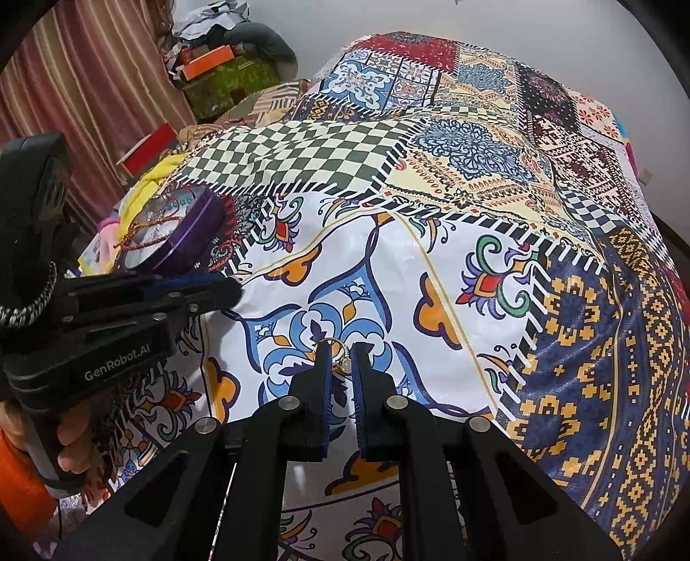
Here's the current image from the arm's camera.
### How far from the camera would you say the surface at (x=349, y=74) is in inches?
15.2

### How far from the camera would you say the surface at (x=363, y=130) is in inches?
8.1

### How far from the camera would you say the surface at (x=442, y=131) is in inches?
8.6

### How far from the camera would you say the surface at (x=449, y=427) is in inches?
2.6

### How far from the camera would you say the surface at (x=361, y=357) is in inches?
4.3

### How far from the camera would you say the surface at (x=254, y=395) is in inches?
5.2

